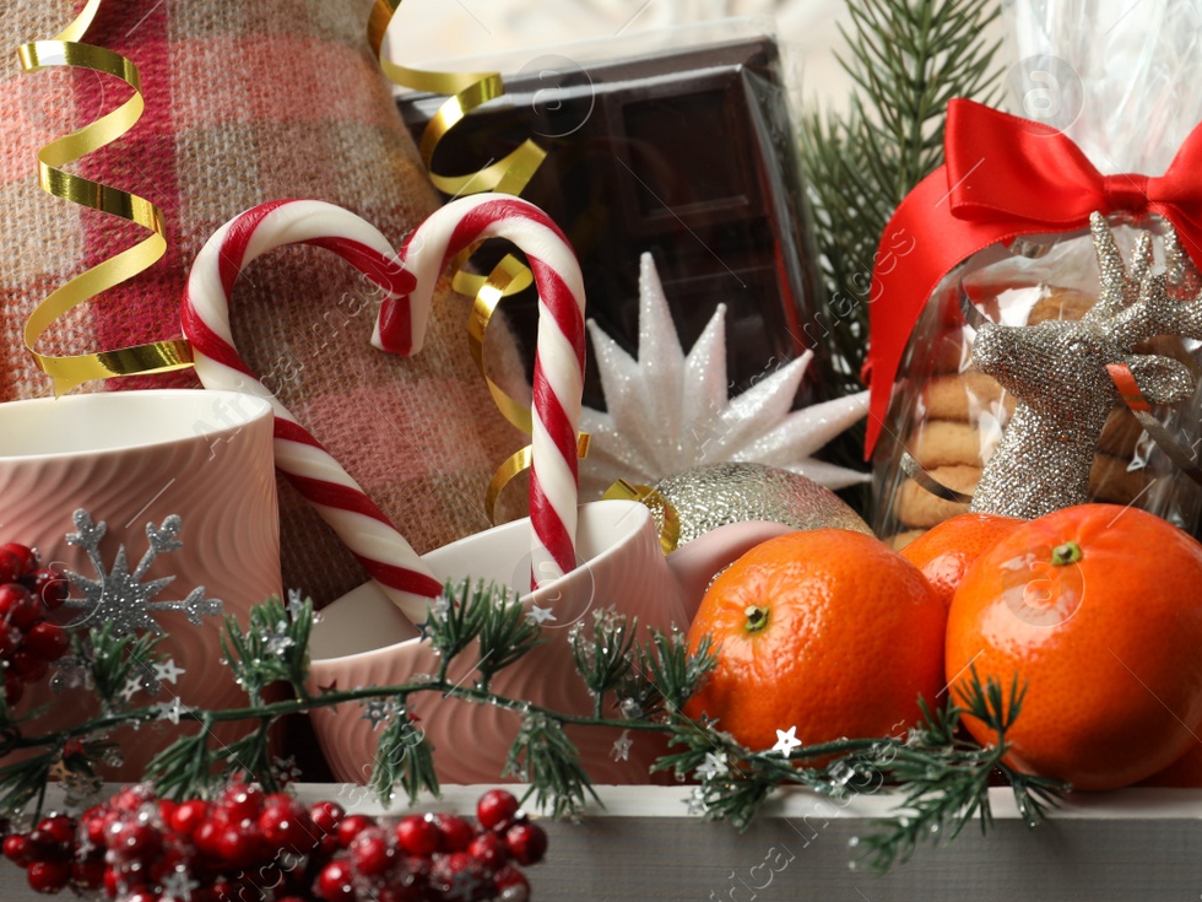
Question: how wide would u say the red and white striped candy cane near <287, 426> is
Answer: 5.4 cm

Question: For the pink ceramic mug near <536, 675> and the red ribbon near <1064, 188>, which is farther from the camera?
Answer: I think the red ribbon.

